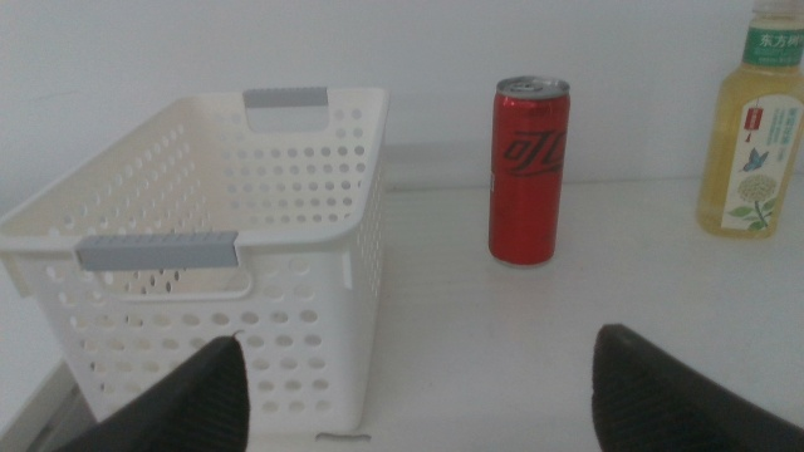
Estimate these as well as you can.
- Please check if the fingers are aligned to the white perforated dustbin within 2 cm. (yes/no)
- no
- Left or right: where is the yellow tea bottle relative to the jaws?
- right
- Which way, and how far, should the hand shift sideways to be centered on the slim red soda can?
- right 9.4 cm
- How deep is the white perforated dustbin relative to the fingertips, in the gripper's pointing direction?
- 12.8 cm
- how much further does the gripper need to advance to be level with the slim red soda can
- 31.6 cm
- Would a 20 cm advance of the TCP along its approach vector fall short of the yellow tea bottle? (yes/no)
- yes
